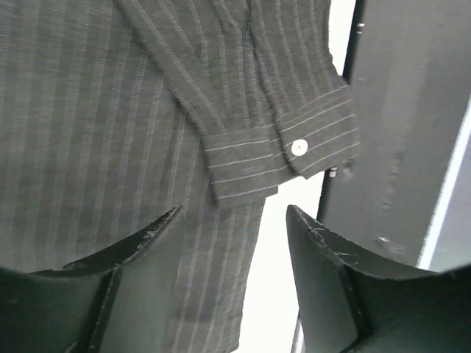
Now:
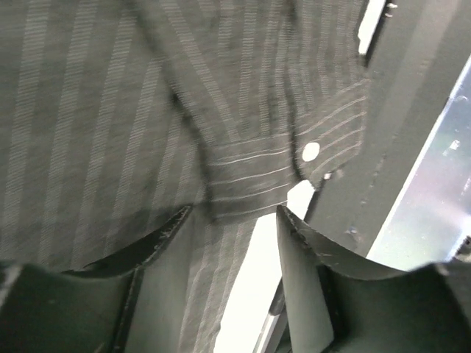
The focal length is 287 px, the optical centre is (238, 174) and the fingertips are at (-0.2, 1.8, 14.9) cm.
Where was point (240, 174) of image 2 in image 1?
[232, 159]
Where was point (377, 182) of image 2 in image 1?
[400, 186]
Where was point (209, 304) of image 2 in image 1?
[223, 279]
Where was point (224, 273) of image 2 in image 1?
[235, 252]
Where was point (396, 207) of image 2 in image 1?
[439, 217]
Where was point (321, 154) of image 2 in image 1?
[314, 152]
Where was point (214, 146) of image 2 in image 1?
[207, 135]
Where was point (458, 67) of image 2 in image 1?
[463, 69]
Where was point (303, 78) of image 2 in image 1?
[279, 86]
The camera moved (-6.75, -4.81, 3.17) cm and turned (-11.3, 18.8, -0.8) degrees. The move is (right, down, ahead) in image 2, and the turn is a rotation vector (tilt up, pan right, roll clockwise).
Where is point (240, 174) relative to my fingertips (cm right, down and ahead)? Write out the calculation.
Same point in image 1: (232, 159)
Lens distortion: small
With the camera's turn undone = (232, 159) rotated by (11.3, -18.8, 0.8) degrees = (132, 97)
Disparity in x = 132 − 240 = -108 px
Pixels from centre = 132 − 238 = -106 px
Depth = (focal length × move right − pixels from centre × move ahead) ÷ disparity = (287 × (-6.75) − (-106) × 3.17) ÷ (-108) = (-1937.25 − (-336.02)) ÷ (-108) = -1601.23 ÷ (-108) = 14.8 cm
Right of the camera = (x − centre x) × depth ÷ focal length = (240 − 238) × 14.8 ÷ 287 = 0.1 cm
Down from the camera = (y − centre y) × depth ÷ focal length = (174 − 174) × 14.8 ÷ 287 = 0.0 cm
From the fingertips = (right, down, depth) − fingertips = (0.1, 0.0, 14.8) − (-0.2, 1.8, 14.9) = (0.3, -1.8, -0.1) cm
Between the fingers? maybe
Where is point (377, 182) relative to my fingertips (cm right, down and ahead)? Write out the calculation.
Same point in image 1: (400, 186)
Lens distortion: small
With the camera's turn undone = (400, 186) rotated by (11.3, -18.8, 0.8) degrees = (293, 132)
Disparity in x = 293 − 377 = -84 px
Pixels from centre = 293 − 238 = 55 px
Depth = (focal length × move right − pixels from centre × move ahead) ÷ disparity = (287 × (-6.75) − 55 × 3.17) ÷ (-84) = (-1937.25 − 174.35) ÷ (-84) = -2111.6 ÷ (-84) = 25.1 cm
Right of the camera ≈ 12.4 cm
Down from the camera ≈ 0.7 cm
From the fingertips = (right, down, depth) − fingertips = (12.4, 0.7, 25.1) − (-0.2, 1.8, 14.9) = (12.6, -1.1, 10.2) cm
Between the fingers? no
